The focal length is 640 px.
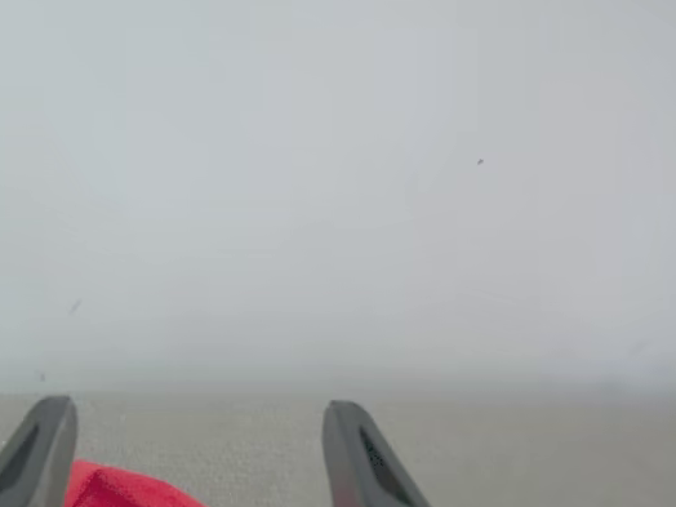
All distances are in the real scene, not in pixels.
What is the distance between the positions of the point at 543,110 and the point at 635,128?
0.085 metres

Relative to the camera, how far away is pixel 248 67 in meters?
0.497

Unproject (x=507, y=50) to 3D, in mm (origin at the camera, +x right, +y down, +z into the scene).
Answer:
(123, -151, 550)

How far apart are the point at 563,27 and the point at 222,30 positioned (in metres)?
0.261

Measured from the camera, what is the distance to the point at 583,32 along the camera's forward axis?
55.9 cm

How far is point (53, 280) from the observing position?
0.521m

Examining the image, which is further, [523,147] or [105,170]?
[523,147]

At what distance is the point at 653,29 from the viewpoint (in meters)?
0.571

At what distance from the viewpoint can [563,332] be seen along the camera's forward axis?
2.237 ft

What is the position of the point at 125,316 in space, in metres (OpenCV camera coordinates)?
(-0.196, 0.055, 0.555)

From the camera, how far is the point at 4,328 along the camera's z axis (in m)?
0.527

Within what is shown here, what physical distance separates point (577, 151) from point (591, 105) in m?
0.038

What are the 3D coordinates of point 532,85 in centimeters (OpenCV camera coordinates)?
(14.7, -12.8, 56.6)

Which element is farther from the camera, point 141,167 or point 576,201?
point 576,201

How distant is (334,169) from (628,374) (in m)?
0.408

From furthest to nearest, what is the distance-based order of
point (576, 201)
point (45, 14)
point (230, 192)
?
point (576, 201), point (230, 192), point (45, 14)

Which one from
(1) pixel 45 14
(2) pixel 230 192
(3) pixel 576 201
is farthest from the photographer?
(3) pixel 576 201

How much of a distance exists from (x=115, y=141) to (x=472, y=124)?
0.948ft

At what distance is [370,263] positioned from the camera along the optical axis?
599 mm

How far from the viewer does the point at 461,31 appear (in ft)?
1.752

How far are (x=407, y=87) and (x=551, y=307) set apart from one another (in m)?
0.271

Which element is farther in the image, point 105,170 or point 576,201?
point 576,201

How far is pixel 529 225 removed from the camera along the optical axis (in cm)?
62.1
